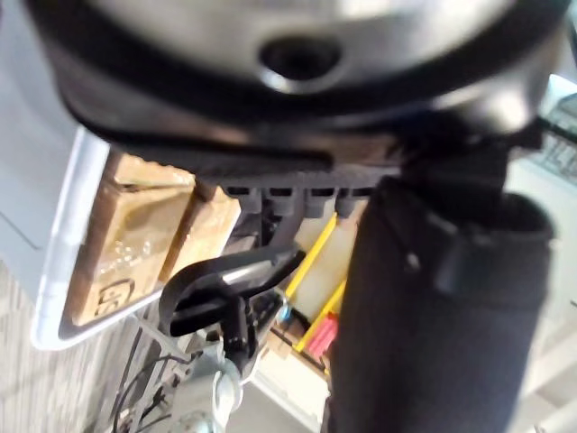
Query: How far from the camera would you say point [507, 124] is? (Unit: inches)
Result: Looks like 2 in.
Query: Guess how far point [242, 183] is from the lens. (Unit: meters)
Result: It's roughly 0.08 m from the lens.
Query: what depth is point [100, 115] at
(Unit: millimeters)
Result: 52 mm or so.
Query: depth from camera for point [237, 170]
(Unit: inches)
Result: It's about 3 in away.
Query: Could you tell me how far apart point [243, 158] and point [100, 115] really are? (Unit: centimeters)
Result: It's about 3 cm.
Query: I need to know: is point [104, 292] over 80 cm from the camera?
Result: Nope
